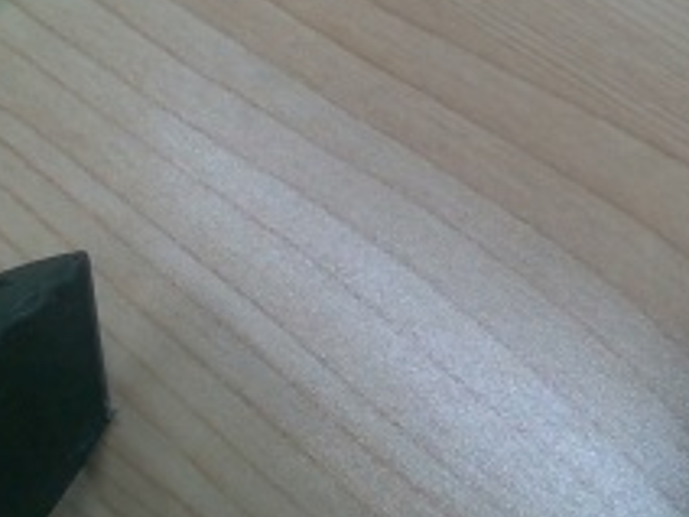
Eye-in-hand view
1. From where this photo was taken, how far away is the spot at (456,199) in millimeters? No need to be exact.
109
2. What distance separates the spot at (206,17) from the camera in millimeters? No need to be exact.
127
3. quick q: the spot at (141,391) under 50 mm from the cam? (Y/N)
N.
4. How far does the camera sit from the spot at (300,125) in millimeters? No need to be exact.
116
